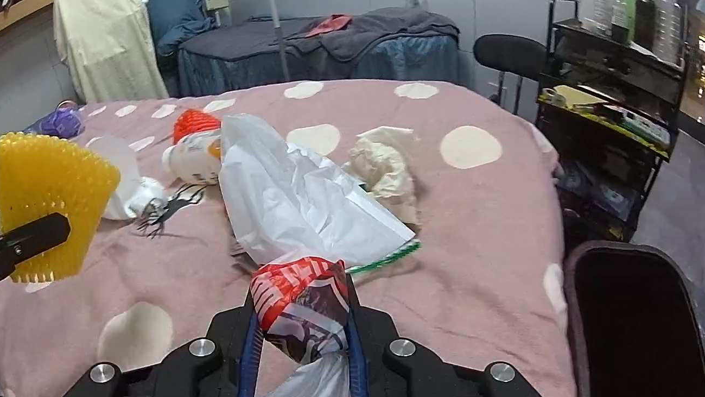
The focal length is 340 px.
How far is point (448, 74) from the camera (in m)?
1.04
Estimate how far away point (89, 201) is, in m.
0.17
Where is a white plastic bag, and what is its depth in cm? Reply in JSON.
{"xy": [302, 195], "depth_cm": 13.8}
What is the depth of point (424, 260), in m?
0.24
